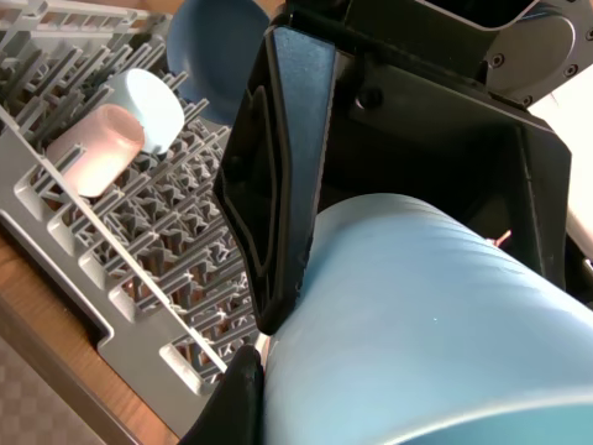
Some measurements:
Find the real distance, not the image one, between point <183, 205> and point <298, 302>. No need to be exact.
514 mm
Which object has the greater depth, point <456, 134> or point <129, 88>?
point <129, 88>
I need the actual distance from point <336, 141> to point <462, 268>, not the on-screen one. No need to be exact.
77 mm
Estimate how far from the lens point <373, 131> is. No need to be exact.
136 mm
What is the depth value of point <336, 141>? No need to be exact.
140 mm
Please tell me the depth of point <462, 268> as seen from the camera. No need to be exact.
73 mm
How far is it from point <456, 134> over to point <373, 131>? No need to be exact.
28 mm
Say which is nearer to the lens: point <183, 205> or point <298, 302>.
point <298, 302>
